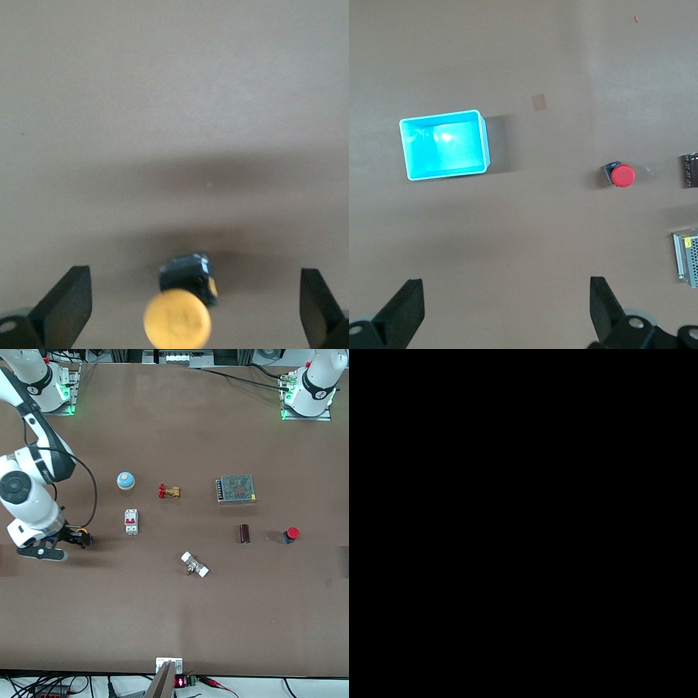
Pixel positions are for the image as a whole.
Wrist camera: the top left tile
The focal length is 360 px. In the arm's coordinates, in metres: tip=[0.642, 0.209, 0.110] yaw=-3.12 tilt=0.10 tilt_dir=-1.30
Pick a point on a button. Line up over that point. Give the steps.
Button: pixel (176, 322)
Going straight down, the gripper lands at: (211, 223)
Error right in the picture ≈ -0.018 m
Error up in the picture ≈ -0.042 m
Picture right, in the arm's axes = (cos(yaw), sin(yaw)) = (cos(-3.12), sin(-3.12)) = (-1.000, -0.022)
Picture up, in the arm's axes = (-sin(yaw), cos(yaw)) = (0.022, -1.000)
Move = error right * picture right + error up * picture up = -0.018 * (-1.000, -0.022) + (-0.042) * (0.022, -1.000) = (0.017, 0.042) m
New position = tip + move = (0.642, 0.209) + (0.017, 0.042) = (0.659, 0.251) m
Length of the move = sqrt(0.017^2 + 0.042^2) = 0.045 m
Lined up before the move (within 0.02 m)? 0.045 >= 0.02, so no
